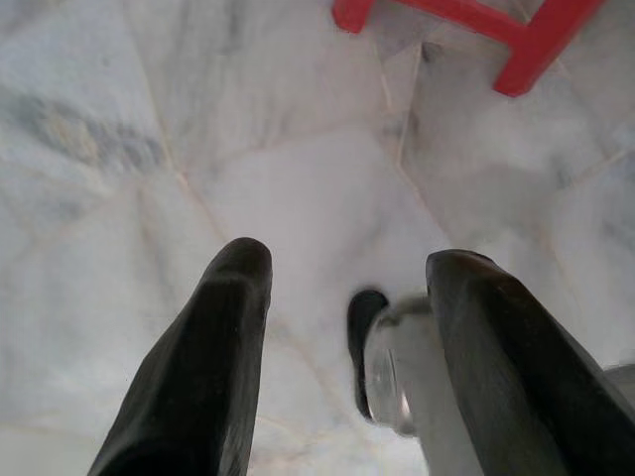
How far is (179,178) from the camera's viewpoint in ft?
2.085

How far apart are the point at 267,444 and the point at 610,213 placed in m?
0.646

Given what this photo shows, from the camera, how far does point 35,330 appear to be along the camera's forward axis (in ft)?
2.066

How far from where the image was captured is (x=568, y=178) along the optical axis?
636 mm

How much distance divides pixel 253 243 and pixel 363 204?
54.2 centimetres

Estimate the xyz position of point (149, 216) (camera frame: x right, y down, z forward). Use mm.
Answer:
(-270, -30, 633)

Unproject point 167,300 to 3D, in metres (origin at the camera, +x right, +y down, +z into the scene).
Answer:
(-0.240, 0.102, 0.626)

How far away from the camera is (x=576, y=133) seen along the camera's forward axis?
2.102ft

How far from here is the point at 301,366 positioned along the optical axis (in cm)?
61.8

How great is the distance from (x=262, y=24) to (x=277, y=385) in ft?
1.881

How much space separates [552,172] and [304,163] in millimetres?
393

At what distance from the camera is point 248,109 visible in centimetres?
64.1

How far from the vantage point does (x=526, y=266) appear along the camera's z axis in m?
0.626

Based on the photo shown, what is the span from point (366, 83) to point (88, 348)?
60.5cm

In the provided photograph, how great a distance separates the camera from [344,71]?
642 mm

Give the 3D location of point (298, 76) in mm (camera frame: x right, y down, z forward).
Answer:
(-37, -254, 643)

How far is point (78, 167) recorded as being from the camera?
25.18 inches

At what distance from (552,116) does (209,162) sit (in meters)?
0.550
